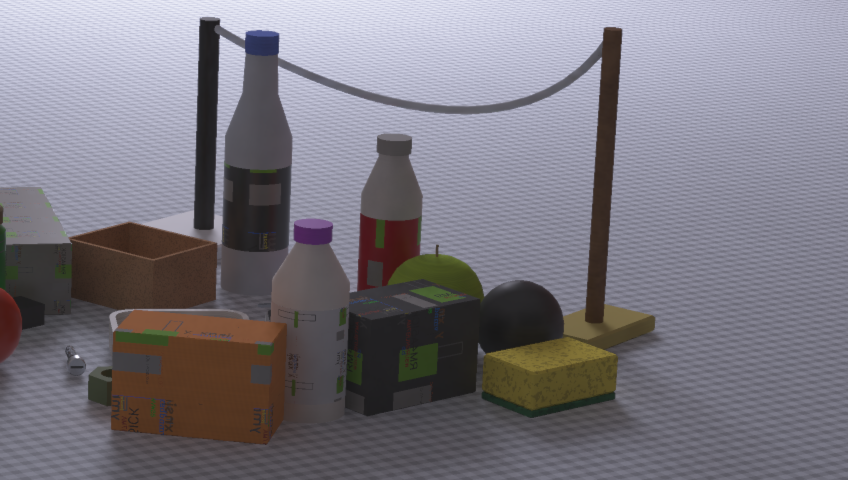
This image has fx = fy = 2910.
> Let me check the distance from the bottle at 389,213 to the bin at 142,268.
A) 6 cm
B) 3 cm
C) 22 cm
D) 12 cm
C
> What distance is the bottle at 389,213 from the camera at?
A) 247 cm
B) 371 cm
A
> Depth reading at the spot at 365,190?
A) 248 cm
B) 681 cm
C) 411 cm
A
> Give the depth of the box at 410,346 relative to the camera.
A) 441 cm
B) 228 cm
B
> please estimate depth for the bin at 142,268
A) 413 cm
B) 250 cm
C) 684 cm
B
